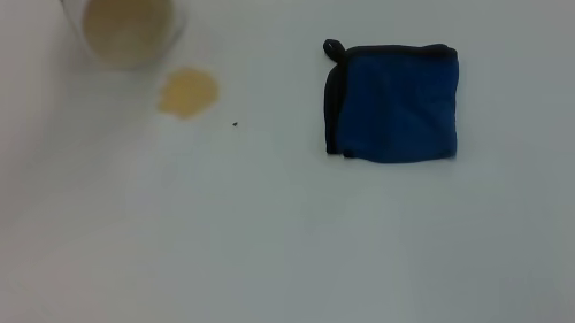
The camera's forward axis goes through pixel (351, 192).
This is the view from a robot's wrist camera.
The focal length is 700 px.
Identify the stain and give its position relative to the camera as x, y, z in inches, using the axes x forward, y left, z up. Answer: (23.9, 5.6, 3.4)
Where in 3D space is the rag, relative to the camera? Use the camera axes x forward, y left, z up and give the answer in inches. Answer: (22.8, -1.4, 3.0)
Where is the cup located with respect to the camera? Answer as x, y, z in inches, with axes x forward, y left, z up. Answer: (24.3, 7.9, 5.9)
